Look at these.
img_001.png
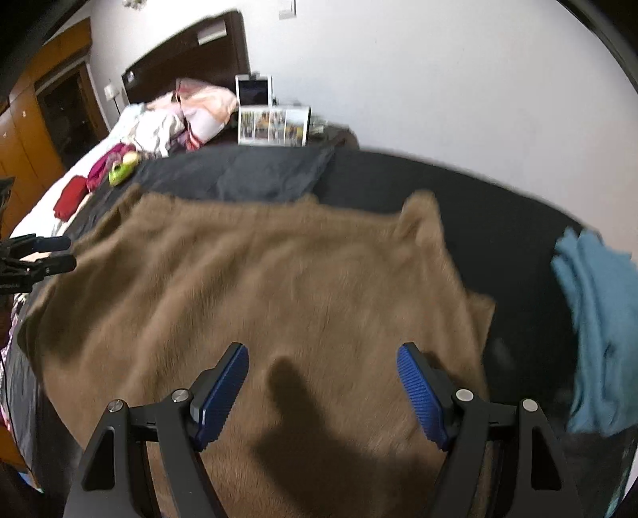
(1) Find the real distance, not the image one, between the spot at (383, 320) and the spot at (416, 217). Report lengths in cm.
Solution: Somewhere around 9.5 cm.
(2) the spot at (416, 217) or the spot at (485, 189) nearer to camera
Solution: The spot at (416, 217) is closest.
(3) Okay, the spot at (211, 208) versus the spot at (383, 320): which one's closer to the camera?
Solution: The spot at (383, 320) is closer to the camera.
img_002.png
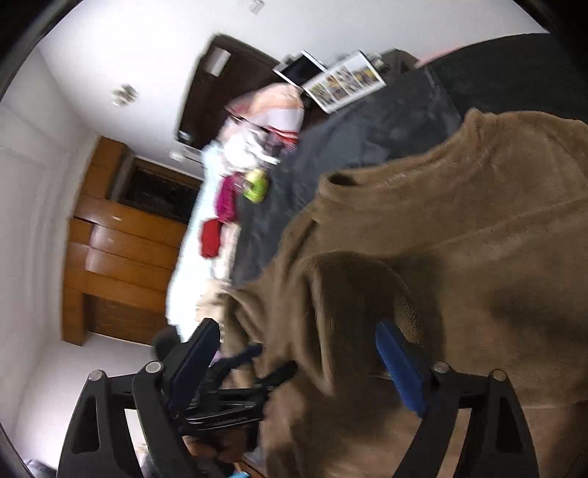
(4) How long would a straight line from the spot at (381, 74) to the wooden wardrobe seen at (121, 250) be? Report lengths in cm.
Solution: Roughly 360.8 cm.
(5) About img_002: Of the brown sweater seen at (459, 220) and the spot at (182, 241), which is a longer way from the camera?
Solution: The spot at (182, 241) lies farther out.
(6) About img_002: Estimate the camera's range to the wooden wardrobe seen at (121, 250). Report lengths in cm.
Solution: It's about 263.1 cm away.
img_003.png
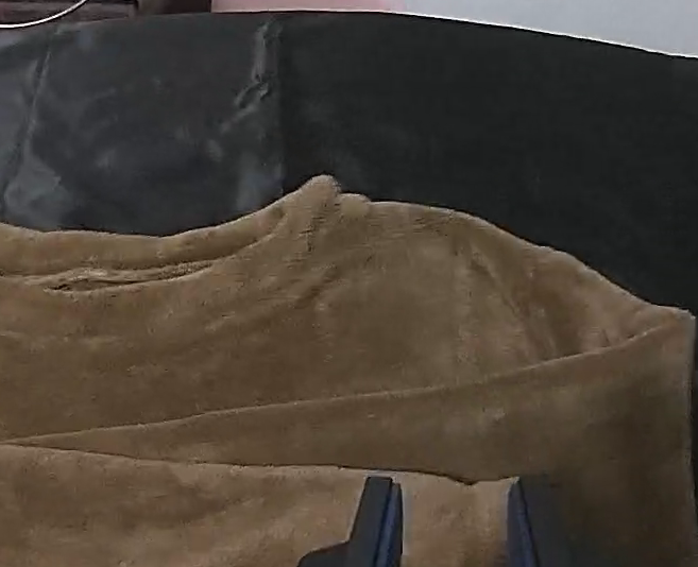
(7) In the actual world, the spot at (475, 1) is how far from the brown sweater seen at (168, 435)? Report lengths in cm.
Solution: Roughly 89.2 cm.
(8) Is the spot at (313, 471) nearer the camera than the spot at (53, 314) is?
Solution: Yes.
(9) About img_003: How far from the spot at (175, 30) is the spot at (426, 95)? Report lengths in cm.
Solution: That's roughly 18.1 cm.
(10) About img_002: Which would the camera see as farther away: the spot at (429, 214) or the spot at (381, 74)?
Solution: That's the spot at (381, 74).
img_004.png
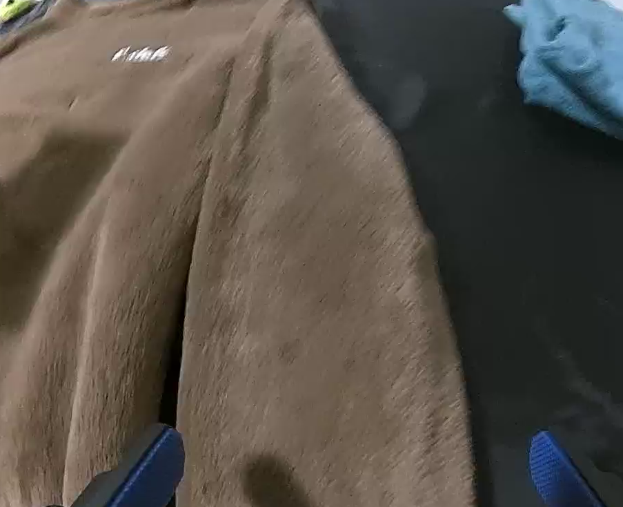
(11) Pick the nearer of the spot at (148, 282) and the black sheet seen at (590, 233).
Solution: The spot at (148, 282) is in front.
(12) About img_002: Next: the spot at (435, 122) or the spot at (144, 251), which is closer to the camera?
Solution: That's the spot at (435, 122).
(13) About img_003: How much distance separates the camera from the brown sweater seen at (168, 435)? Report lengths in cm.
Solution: Looks like 25.2 cm.
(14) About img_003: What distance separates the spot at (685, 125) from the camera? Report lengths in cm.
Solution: Estimated at 45.2 cm.
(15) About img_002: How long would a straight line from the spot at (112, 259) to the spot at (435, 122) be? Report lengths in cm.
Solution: About 375.4 cm apart.
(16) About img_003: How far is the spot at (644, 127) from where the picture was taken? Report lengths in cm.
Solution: 43.9 cm.
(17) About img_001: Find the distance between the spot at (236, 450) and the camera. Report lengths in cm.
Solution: I'd say 12.2 cm.
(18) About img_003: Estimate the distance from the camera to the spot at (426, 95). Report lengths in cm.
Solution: Close to 41.9 cm.
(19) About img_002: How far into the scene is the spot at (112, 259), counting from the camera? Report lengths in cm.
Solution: 255.1 cm or so.
